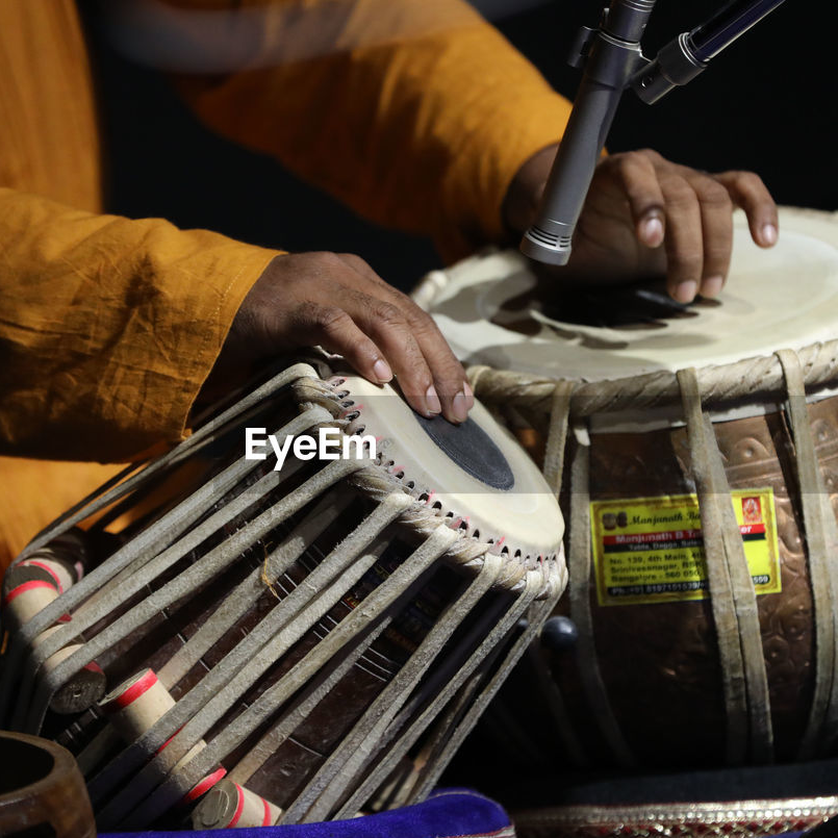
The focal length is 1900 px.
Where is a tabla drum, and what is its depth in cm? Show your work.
Location: (738, 492)
Edge pixels: (707, 764), (787, 209)
Span in the image = √((787 - 707)² + (764 - 209)²) = 561 px
True span ≈ 29.0 cm
Depth = focal length × true span / span in the image = 1900 × 29.0 / 561 = 98.2 cm
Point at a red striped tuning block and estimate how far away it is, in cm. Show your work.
Location: (37, 597)
Edge pixels: (30, 556), (83, 711)
Span in the image = √((83 - 30)² + (711 - 556)²) = 164 px
True span ≈ 7.6 cm
Depth = focal length × true span / span in the image = 1900 × 7.6 / 164 = 88.0 cm
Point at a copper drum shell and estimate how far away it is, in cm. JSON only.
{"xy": [685, 637], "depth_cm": 97.4}
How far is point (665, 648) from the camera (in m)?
0.978
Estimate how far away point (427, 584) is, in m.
0.864
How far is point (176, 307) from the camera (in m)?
0.878
